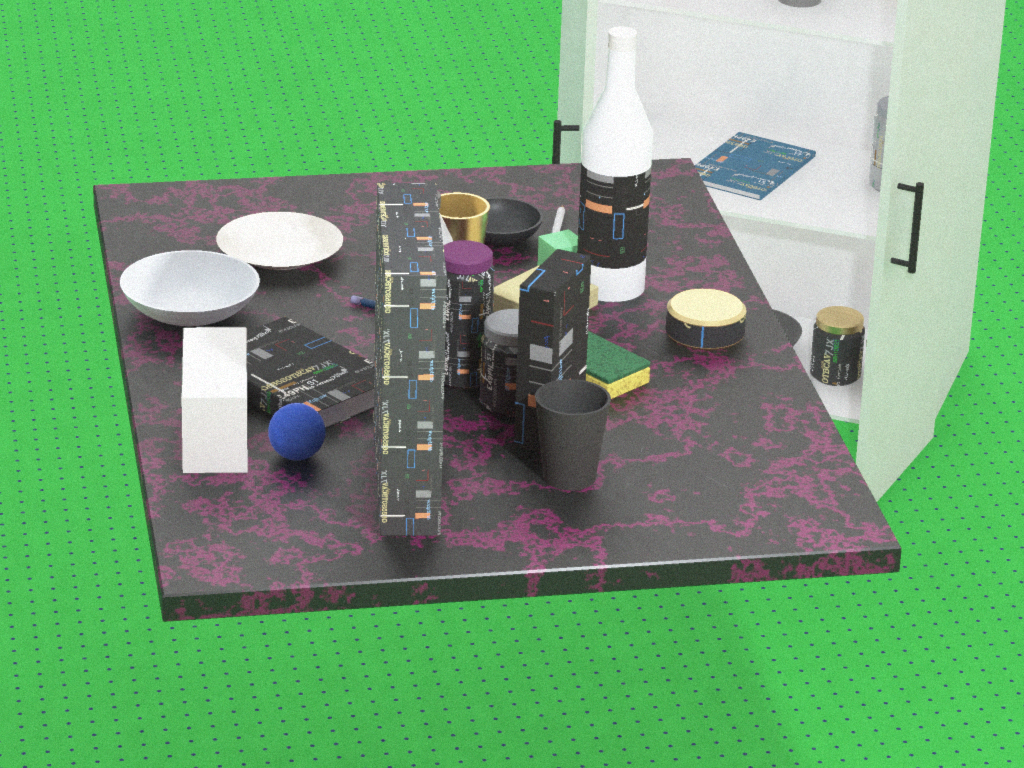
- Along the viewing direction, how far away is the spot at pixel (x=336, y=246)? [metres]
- Depth: 3.79 metres.
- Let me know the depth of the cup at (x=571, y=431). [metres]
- Somewhere near 3.32 metres.
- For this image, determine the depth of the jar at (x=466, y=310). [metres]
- Roughly 3.49 metres.
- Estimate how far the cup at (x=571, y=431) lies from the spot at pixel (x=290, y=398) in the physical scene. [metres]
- Straight line: 0.32 metres.
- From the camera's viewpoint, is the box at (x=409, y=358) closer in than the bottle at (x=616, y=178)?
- yes
